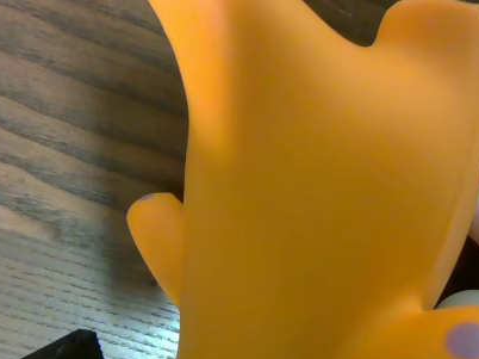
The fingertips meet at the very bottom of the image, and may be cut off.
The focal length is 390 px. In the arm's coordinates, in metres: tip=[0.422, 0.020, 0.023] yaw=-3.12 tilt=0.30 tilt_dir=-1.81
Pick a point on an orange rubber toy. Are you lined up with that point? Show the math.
Orange rubber toy: pixel (300, 255)
Where the gripper would land: (274, 352)
Gap right in the picture ≈ 0.004 m
Gap up in the picture ≈ 0.030 m
Picture right, in the arm's axes = (cos(yaw), sin(yaw)) = (cos(-3.12), sin(-3.12)) = (-1.000, -0.022)
Picture up, in the arm's axes = (-sin(yaw), cos(yaw)) = (0.022, -1.000)
Move = gap right × picture right + gap up × picture up = 0.004 × (-1.000, -0.022) + 0.030 × (0.022, -1.000) = (-0.003, -0.030) m
Target = tip + move = (0.422, 0.020) + (-0.003, -0.030) = (0.419, -0.010) m
Length of the move = √((-0.003)² + (-0.030)²) = 0.030 m
Lined up (within 0.02 m)? 0.030 ≥ 0.02, so no
